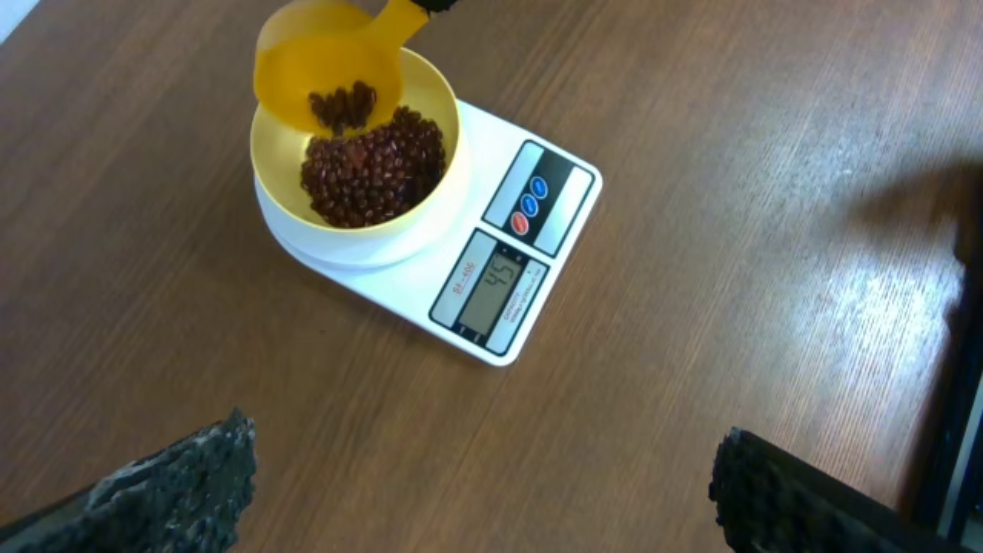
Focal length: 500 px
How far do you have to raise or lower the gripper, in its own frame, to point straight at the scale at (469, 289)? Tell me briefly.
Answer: Move the gripper 7.7 centimeters down.
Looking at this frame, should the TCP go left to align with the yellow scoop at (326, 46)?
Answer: yes
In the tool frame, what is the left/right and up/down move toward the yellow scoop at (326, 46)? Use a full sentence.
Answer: It's 7.2 centimeters left and 6.7 centimeters up in the gripper's frame.
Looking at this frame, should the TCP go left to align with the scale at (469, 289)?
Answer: yes
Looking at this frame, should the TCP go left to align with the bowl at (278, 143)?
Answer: yes
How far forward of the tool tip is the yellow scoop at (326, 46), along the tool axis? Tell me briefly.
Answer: Roughly 16.7 centimeters.
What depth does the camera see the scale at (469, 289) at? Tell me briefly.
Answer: The scale at (469, 289) sits about 32.3 centimeters away.
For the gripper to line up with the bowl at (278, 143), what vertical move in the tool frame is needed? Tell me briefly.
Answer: Shift 1.3 centimeters up to line up.
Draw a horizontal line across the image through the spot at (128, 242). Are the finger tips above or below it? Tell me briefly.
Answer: In the image, the finger tips are below the spot at (128, 242).
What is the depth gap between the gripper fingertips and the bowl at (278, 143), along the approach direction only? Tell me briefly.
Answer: It's 23.4 centimeters.
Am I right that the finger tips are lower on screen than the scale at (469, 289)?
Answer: Yes.
